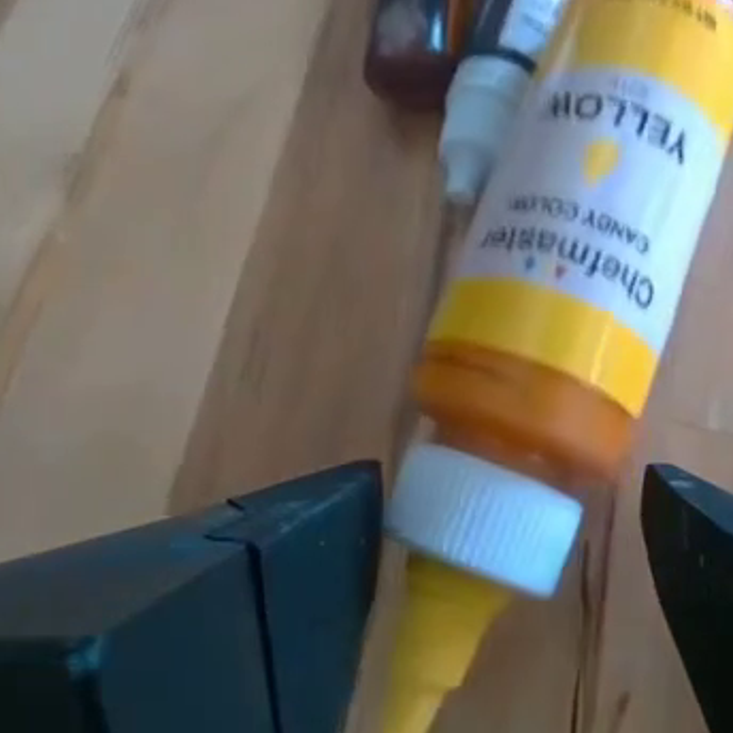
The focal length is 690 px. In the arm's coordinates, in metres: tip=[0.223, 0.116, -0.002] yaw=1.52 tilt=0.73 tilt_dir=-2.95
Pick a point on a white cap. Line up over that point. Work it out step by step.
White cap: pixel (474, 512)
Spot straight below the gripper: (524, 487)
Offset right in the image ≈ -0.005 m
Offset up in the image ≈ -0.006 m
Image right, in the arm's axes = (cos(yaw), sin(yaw)) = (cos(1.52), sin(1.52)) = (0.051, 0.999)
Image up, in the arm's axes = (-sin(yaw), cos(yaw)) = (-0.999, 0.051)
Move = offset right × image right + offset up × image up = -0.005 × (0.051, 0.999) + (-0.006) × (-0.999, 0.051) = (0.006, -0.005) m
New position = tip + move = (0.223, 0.116) + (0.006, -0.005) = (0.229, 0.111) m
Distance to move = √(0.006² + (-0.005)²) = 0.008 m
Lined up to begin with (within 0.02 m)? 0.008 < 0.02, so yes
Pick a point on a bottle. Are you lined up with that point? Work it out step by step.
Bottle: pixel (550, 329)
Spot straight below the gripper: (524, 487)
Offset right in the image ≈ 0.007 m
Offset up in the image ≈ 0.017 m
Image right, in the arm's axes = (cos(yaw), sin(yaw)) = (cos(1.52), sin(1.52)) = (0.051, 0.999)
Image up, in the arm's axes = (-sin(yaw), cos(yaw)) = (-0.999, 0.051)
Move = offset right × image right + offset up × image up = 0.007 × (0.051, 0.999) + 0.017 × (-0.999, 0.051) = (-0.017, 0.008) m
New position = tip + move = (0.223, 0.116) + (-0.017, 0.008) = (0.206, 0.124) m
Distance to move = √((-0.017)² + 0.008²) = 0.019 m
Lined up (within 0.02 m)? 0.019 < 0.02, so yes
